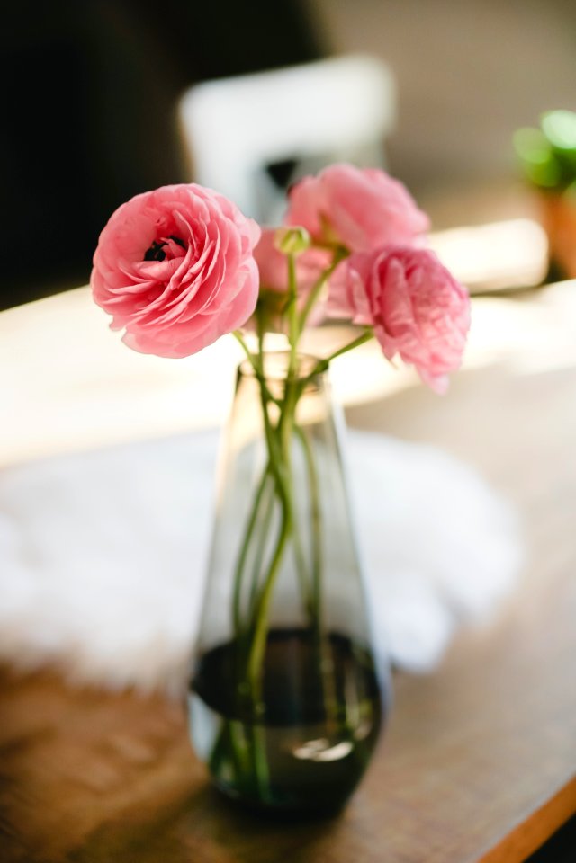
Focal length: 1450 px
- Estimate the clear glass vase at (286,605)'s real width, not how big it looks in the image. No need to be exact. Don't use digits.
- Eight centimetres.
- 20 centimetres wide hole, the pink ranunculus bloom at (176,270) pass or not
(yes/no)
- Yes.
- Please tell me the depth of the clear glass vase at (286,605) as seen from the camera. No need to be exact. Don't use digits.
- Sixty-seven centimetres.
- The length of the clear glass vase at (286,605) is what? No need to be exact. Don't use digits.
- Twenty-one centimetres.
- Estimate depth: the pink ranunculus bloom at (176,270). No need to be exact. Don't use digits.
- Fifty-six centimetres.
